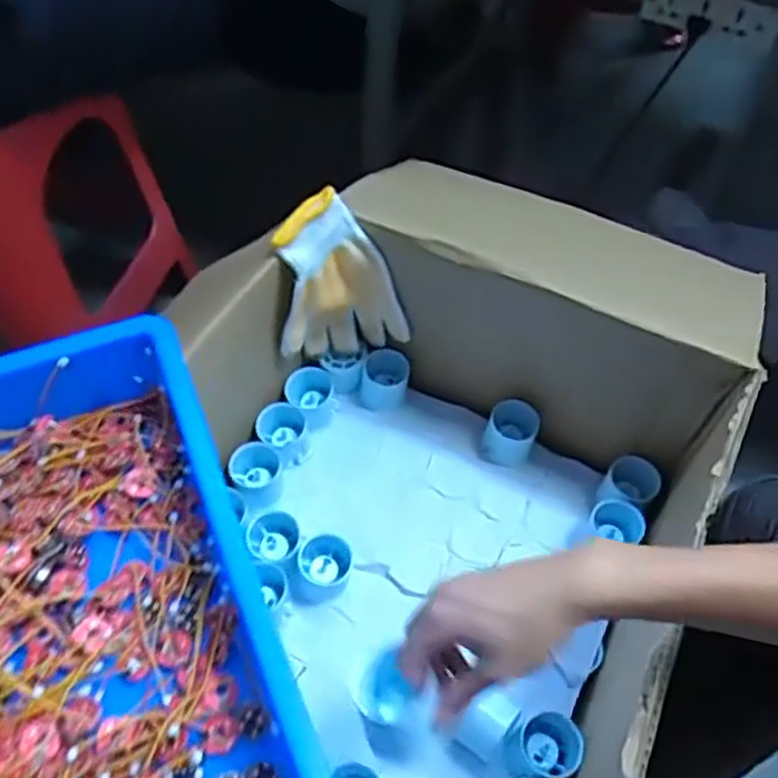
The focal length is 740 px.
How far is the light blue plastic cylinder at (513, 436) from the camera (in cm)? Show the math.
Edge pixels: (522, 400), (498, 465)
Real size: about 7.5 cm
Size in the image = sqrt((522 - 498)^2 + (465 - 400)^2) = 69 px
Depth = focal length * real size / size in the image = 740 * 7.5 / 69 = 80.4 cm
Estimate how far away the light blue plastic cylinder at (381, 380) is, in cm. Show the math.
Edge pixels: (384, 348), (384, 411)
Real size: about 7.1 cm
Size in the image = 411 - 348 = 63 px
Depth = focal length * real size / size in the image = 740 * 7.1 / 63 = 83.4 cm
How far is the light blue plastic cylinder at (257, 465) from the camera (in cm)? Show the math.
Edge pixels: (227, 466), (281, 466)
Real size: about 5.5 cm
Size in the image = 281 - 227 = 54 px
Depth = focal length * real size / size in the image = 740 * 5.5 / 54 = 75.4 cm
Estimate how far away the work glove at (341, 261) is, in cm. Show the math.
Edge pixels: (326, 185), (326, 353)
Real size: about 16.6 cm
Size in the image = 353 - 185 = 168 px
Depth = focal length * real size / size in the image = 740 * 16.6 / 168 = 73.1 cm
